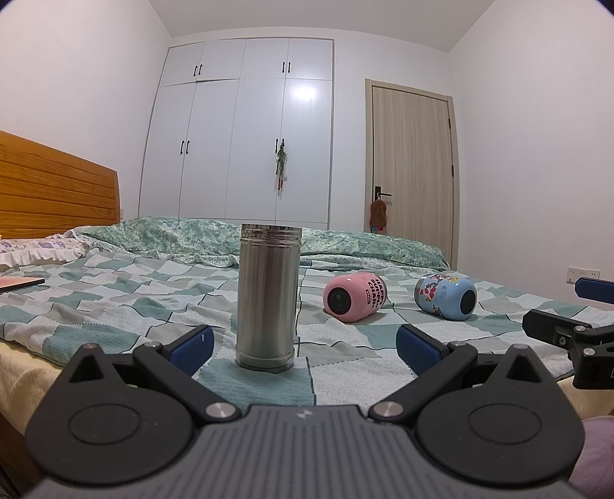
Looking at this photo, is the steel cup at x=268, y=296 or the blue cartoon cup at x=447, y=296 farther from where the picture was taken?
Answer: the blue cartoon cup
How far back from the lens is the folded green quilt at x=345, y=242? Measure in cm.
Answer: 118.7cm
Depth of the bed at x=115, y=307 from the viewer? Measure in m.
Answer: 0.352m
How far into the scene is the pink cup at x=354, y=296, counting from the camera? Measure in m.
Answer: 0.448m
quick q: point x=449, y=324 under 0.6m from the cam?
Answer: yes
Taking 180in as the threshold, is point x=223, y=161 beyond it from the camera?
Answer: no
